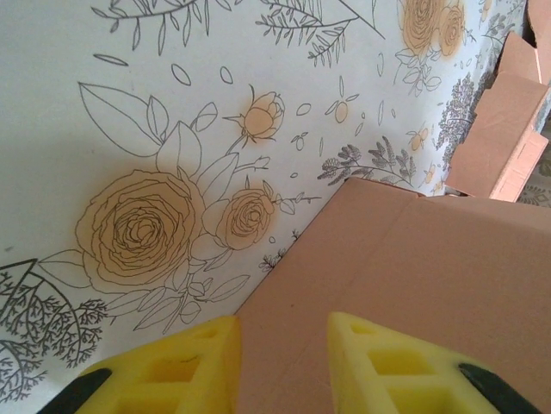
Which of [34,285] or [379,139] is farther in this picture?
[379,139]

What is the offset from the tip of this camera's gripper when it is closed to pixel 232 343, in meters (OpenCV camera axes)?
(-0.013, -0.002, -0.013)

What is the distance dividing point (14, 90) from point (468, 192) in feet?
0.974

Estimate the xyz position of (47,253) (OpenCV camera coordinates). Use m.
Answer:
(-0.060, 0.012, 0.087)

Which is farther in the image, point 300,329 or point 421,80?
point 421,80

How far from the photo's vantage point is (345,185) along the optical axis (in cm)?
17.1

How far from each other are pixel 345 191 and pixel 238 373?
0.344 ft

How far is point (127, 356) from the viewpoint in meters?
0.069

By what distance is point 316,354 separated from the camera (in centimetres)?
11.7

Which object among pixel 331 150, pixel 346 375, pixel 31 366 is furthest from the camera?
pixel 331 150

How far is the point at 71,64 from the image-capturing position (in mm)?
76

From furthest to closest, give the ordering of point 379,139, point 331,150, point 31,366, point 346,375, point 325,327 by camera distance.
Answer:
point 379,139, point 331,150, point 325,327, point 31,366, point 346,375

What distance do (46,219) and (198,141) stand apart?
0.047 meters

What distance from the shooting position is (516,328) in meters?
0.095

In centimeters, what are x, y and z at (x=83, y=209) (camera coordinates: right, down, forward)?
(-5.2, 0.0, 8.9)

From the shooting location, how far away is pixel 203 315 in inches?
5.32

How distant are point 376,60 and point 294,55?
0.056 m

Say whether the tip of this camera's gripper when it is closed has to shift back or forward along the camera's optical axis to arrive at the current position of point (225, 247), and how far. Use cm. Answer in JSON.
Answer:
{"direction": "forward", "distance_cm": 3.7}

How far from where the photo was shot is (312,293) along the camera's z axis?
0.440 feet

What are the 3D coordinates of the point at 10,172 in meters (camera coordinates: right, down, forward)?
(-0.061, -0.008, 0.075)

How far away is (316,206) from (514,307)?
0.089 meters

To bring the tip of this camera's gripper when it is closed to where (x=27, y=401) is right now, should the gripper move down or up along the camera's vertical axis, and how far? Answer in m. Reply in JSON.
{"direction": "down", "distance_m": 0.022}

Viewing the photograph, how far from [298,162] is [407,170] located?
111 millimetres

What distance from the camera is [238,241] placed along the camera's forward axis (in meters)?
0.135

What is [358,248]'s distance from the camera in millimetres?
138

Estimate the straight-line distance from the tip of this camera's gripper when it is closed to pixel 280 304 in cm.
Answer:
4.6

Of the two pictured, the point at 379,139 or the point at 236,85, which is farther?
the point at 379,139
